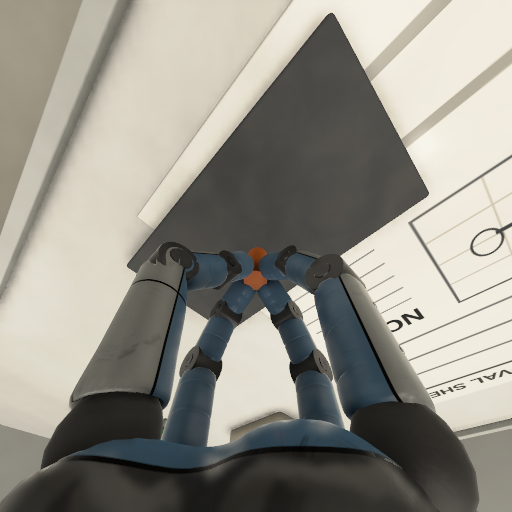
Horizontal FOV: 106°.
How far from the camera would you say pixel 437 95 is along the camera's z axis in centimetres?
15.9

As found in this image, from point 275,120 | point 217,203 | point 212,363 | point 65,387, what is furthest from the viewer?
point 65,387

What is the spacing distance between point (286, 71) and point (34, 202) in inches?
10.99

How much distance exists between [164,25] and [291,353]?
0.821ft

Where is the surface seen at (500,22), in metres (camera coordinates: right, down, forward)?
(0.175, -0.167, 0.138)

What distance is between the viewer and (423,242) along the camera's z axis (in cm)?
22.5

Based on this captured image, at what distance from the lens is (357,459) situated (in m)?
0.023

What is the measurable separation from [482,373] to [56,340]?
2.537 feet

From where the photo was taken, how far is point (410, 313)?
0.282 metres

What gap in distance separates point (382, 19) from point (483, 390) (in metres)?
0.623

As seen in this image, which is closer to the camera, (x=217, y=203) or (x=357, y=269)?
(x=217, y=203)

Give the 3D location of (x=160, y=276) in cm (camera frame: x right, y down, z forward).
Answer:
(-3.1, 0.7, 6.3)

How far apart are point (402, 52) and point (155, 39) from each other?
0.624 feet

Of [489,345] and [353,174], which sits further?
[489,345]

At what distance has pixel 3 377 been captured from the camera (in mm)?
413

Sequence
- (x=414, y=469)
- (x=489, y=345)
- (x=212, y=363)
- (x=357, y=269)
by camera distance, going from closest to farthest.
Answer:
1. (x=414, y=469)
2. (x=212, y=363)
3. (x=357, y=269)
4. (x=489, y=345)

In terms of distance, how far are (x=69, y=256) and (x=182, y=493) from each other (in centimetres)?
32.7

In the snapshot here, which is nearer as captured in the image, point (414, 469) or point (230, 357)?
point (414, 469)

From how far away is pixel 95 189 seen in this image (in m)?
0.208

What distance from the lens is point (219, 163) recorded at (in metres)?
0.176

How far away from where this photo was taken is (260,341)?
32.9cm

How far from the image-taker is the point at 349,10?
5.39 inches

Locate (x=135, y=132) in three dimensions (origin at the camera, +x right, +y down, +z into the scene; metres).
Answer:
(-0.113, -0.116, 0.180)
